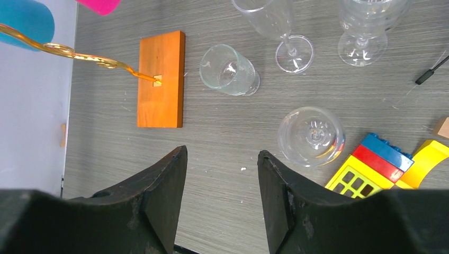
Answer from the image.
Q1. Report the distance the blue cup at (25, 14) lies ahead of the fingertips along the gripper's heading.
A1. Something like 273 millimeters.

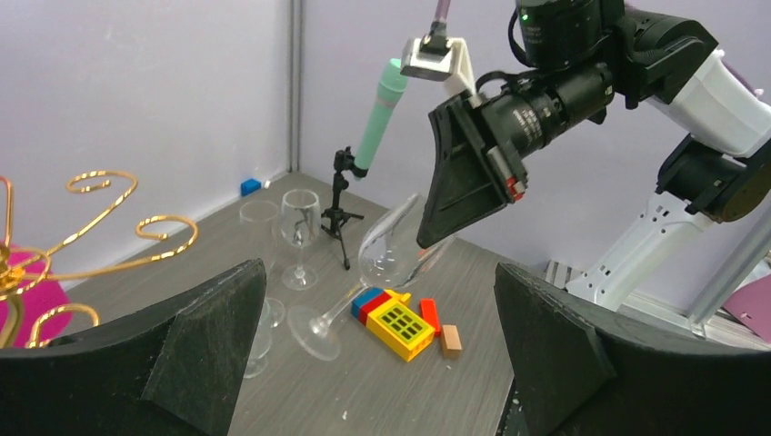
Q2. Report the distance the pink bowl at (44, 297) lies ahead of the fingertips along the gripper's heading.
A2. Something like 106 millimeters.

